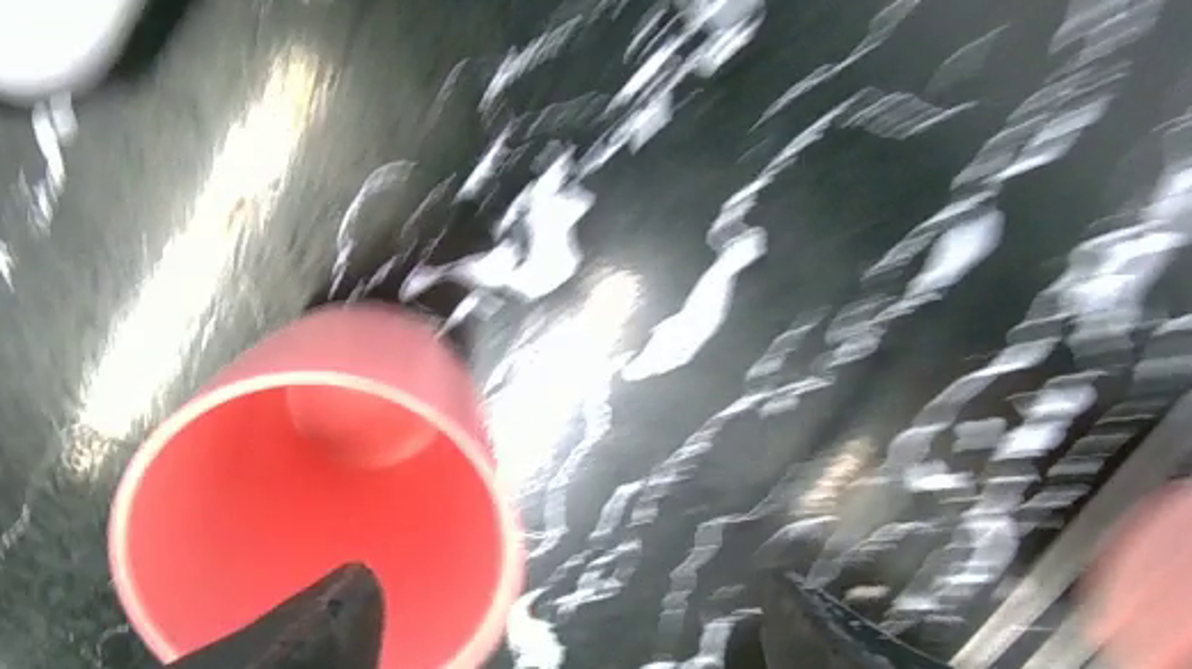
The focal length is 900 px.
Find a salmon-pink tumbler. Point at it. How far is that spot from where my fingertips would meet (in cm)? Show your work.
Where the fingertips would meet: at (576, 582), depth ≈ 14.9 cm
Salmon-pink tumbler: at (333, 452), depth ≈ 27.6 cm
Forward = object depth - fingertip depth = 27.6 - 14.9 = 12.7 cm
Right of the fingertips ≈ -7.7 cm
Down from the fingertips ≈ -2.4 cm
Distance = √(forward² + right² + down²) = √(12.7² + (-7.7)² + (-2.4)²) = 15.0 cm
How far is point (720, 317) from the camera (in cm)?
27.9
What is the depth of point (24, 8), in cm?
18.8
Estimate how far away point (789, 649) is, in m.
0.130
